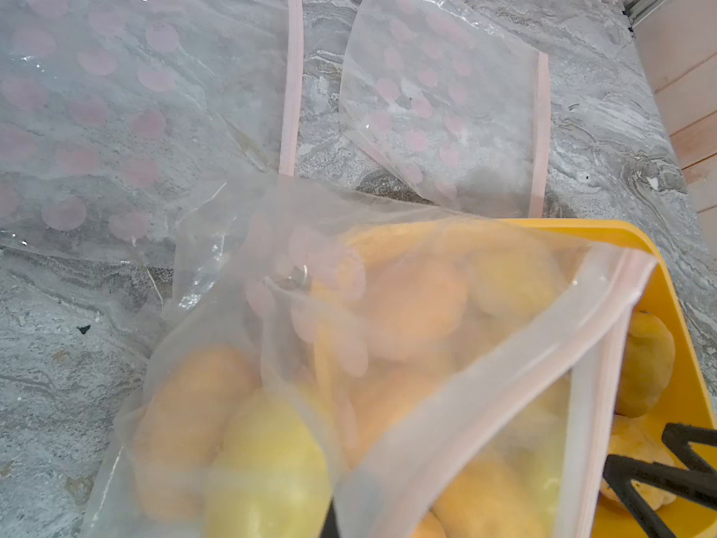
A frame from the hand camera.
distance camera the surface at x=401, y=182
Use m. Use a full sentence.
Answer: The range from the camera to the surface at x=401, y=182 is 0.383 metres.
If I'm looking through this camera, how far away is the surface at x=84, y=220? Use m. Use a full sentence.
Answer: The estimated depth of the surface at x=84, y=220 from the camera is 0.280 metres.
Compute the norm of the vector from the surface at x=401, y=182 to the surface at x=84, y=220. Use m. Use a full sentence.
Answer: The 3D distance between the surface at x=401, y=182 and the surface at x=84, y=220 comes to 0.250 metres.
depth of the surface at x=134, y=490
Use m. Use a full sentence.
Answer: The camera sees the surface at x=134, y=490 at a depth of 0.252 metres.
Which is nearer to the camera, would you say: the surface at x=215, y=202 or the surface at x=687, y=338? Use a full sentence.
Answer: Weighing the surface at x=215, y=202 against the surface at x=687, y=338 for camera distance, the nearer is the surface at x=215, y=202.
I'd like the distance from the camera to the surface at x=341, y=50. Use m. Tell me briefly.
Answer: The surface at x=341, y=50 sits 0.395 metres from the camera.
